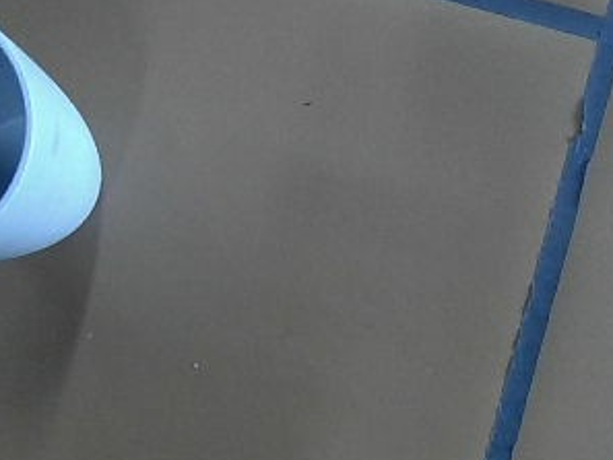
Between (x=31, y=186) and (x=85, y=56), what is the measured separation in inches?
4.46

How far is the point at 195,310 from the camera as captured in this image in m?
0.376

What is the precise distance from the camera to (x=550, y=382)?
0.361 metres

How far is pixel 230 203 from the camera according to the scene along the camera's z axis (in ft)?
1.240

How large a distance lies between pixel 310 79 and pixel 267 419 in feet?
0.440

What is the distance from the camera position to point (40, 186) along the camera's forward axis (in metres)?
0.295

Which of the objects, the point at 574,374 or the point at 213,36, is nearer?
the point at 574,374

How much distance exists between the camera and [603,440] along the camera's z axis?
35.7 cm

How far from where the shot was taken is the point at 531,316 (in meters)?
0.364

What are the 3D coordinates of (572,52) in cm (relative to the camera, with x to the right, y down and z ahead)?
(10.5, -7.0, 37.2)

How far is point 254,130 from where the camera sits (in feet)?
1.246

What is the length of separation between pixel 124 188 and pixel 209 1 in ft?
0.267

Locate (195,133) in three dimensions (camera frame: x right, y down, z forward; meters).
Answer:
(-0.043, -0.038, 0.382)

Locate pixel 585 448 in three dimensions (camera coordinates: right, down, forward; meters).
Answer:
(0.107, 0.084, 0.358)

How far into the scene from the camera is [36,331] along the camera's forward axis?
0.380 metres

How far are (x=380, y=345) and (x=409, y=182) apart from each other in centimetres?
6.5

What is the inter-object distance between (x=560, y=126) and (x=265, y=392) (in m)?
0.155

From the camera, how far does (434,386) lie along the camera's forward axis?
0.365 m

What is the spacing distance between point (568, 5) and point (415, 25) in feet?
0.201

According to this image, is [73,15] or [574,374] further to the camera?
[73,15]
